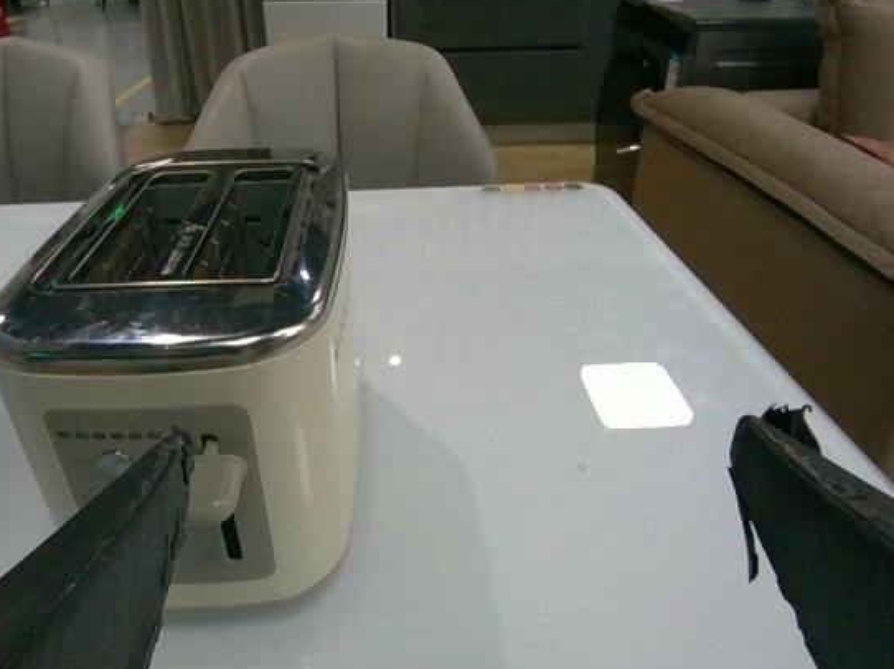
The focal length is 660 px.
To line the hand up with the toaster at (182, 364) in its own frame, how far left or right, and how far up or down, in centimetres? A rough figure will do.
Move 9 cm left and 8 cm down.
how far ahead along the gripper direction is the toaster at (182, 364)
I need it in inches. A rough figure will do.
5 in in the pointing direction.
